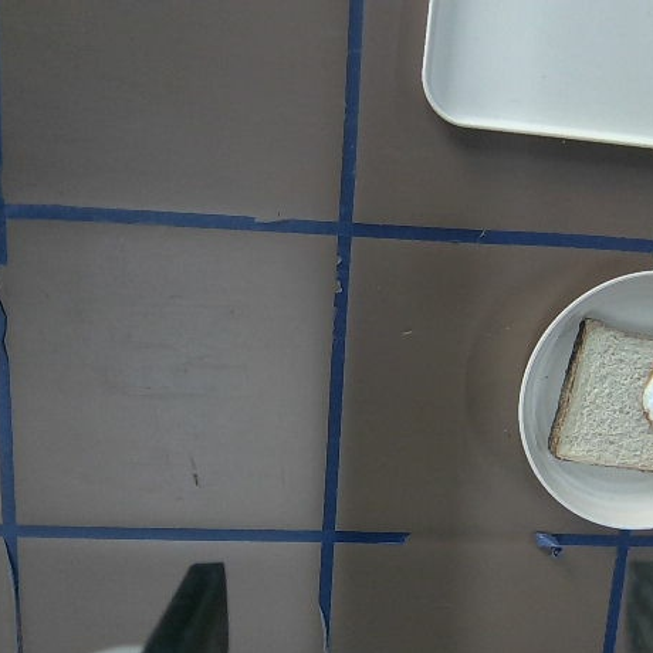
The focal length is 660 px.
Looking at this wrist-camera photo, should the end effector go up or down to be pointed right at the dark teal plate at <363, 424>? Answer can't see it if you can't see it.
can't see it

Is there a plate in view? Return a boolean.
true

